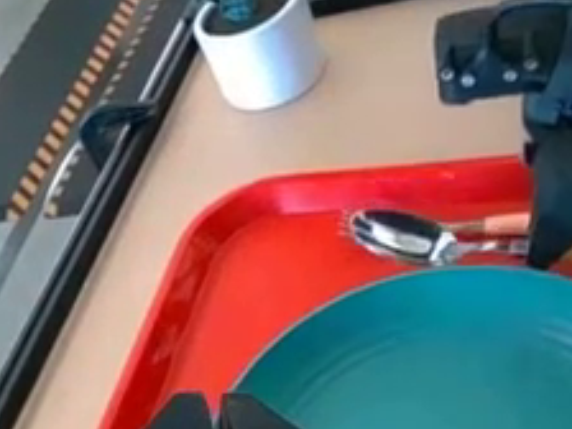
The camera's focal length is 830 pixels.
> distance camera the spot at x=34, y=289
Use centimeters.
Approximately 219.0 centimetres.
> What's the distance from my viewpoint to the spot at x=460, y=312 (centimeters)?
Approximately 48.3 centimetres.
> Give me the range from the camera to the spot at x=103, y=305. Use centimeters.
Approximately 63.0 centimetres.
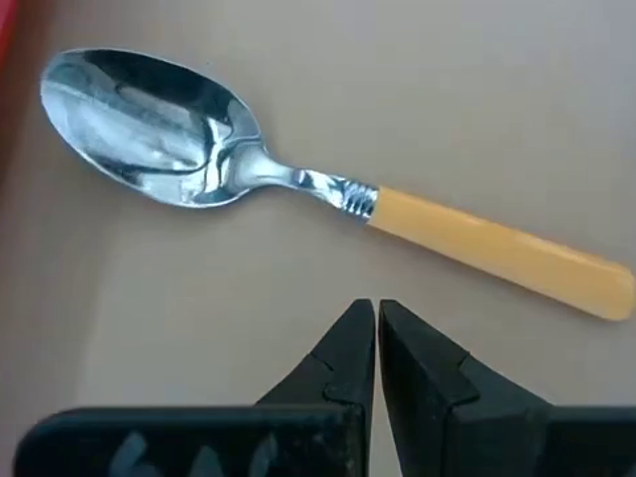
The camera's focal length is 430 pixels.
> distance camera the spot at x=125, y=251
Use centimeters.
Approximately 13.6 centimetres.
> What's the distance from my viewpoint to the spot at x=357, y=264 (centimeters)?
Approximately 14.4 centimetres.
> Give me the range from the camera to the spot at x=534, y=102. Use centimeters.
Approximately 16.5 centimetres.
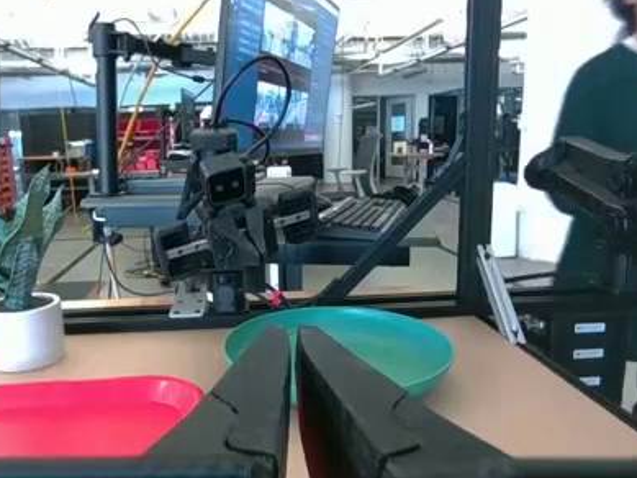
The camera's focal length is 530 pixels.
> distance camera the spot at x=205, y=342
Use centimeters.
Approximately 67.8 centimetres.
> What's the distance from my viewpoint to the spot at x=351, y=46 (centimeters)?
Approximately 468.9 centimetres.
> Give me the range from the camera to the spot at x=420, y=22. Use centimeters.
Approximately 471.2 centimetres.
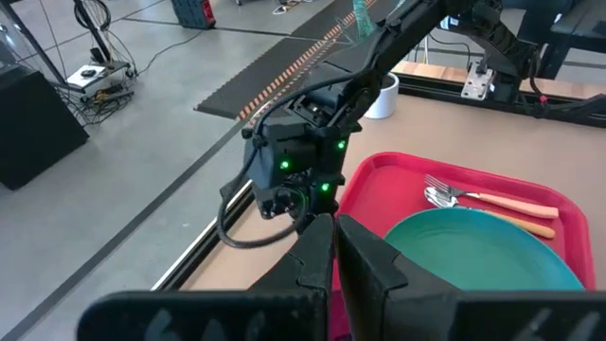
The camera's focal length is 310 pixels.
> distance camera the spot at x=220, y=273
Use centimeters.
Approximately 48.9 centimetres.
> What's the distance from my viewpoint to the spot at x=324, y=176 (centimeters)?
Approximately 39.1 centimetres.
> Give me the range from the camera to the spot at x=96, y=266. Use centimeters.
Approximately 163.5 centimetres.
